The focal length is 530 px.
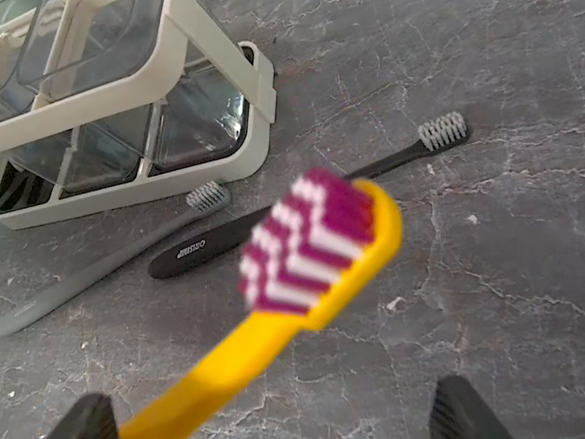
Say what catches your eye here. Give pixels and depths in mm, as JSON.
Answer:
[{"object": "black brush", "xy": [198, 252], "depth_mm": 293}, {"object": "grey brush", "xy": [108, 260], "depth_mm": 329}]

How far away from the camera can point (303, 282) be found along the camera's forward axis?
0.101m

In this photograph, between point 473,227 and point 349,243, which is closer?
point 349,243

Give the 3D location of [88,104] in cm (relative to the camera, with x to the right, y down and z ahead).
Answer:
(-9.8, -5.1, 24.3)

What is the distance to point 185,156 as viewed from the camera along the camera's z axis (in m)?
0.306

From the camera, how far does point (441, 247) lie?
0.239 metres

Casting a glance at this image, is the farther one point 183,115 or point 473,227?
point 183,115

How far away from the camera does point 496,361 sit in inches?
8.43

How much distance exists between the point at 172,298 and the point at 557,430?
0.187 m

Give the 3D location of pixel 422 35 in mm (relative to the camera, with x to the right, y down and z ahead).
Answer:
(70, -94, 283)

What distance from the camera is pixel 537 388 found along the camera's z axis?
0.205 meters

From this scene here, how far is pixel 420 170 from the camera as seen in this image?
10.08 inches

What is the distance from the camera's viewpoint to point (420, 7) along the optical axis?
29.1 cm

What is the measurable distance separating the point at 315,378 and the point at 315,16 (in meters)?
0.202

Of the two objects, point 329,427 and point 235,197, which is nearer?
point 329,427

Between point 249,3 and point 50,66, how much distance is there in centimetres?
15.6

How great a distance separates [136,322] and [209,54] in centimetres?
14.5

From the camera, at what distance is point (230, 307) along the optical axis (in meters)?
0.277
